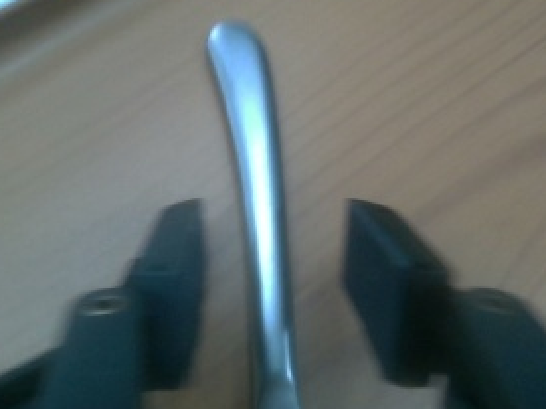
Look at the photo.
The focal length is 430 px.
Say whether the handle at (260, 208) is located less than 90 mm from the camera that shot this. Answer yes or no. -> no
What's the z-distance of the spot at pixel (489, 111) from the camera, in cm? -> 15.1 cm
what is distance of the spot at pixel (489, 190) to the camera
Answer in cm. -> 14.2 cm
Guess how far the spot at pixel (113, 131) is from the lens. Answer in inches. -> 4.8 in
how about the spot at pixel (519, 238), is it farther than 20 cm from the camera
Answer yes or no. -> no
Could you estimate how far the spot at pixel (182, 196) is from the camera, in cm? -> 12.2 cm
